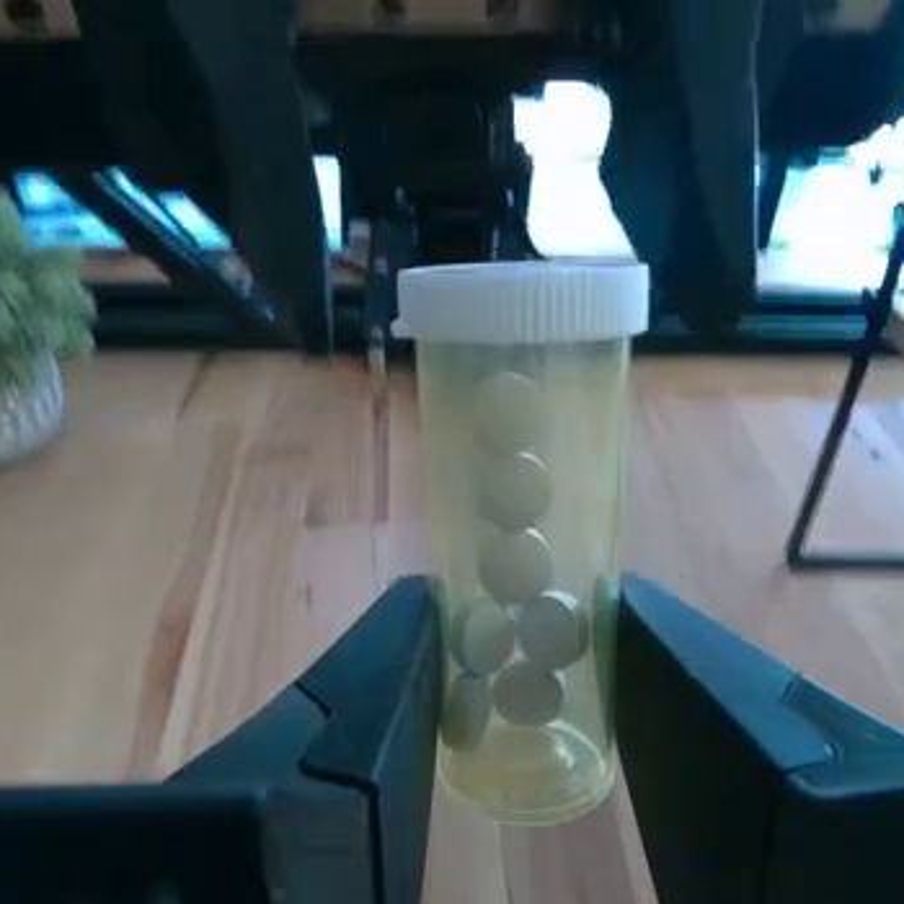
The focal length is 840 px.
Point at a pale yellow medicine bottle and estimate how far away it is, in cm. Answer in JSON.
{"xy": [515, 541], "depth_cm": 10.0}
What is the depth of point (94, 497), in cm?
45.0
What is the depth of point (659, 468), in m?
0.49
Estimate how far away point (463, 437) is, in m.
0.10
